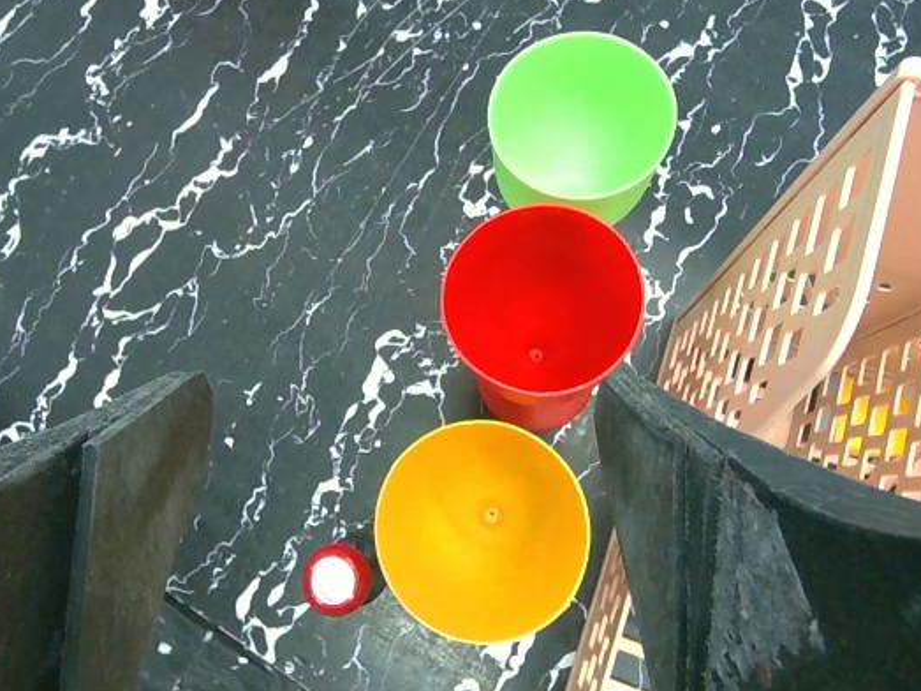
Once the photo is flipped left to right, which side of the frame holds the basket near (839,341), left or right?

left

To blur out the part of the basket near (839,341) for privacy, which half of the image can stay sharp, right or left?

left

